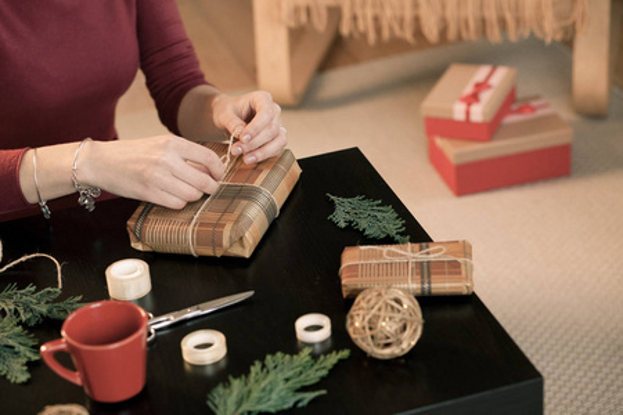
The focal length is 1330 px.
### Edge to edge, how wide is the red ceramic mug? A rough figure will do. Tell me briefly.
Around 0.1 m, I'd say.

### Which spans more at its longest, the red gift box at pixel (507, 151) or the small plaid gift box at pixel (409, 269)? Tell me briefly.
The red gift box, at its longest.

